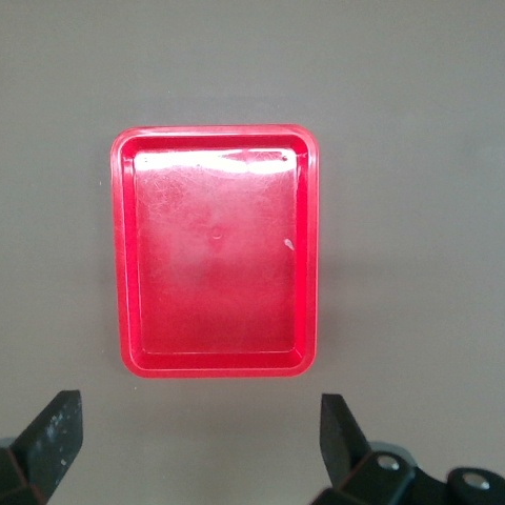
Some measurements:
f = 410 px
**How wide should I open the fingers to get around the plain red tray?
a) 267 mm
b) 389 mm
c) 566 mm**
a) 267 mm

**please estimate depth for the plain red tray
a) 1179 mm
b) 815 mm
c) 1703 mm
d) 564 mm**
d) 564 mm

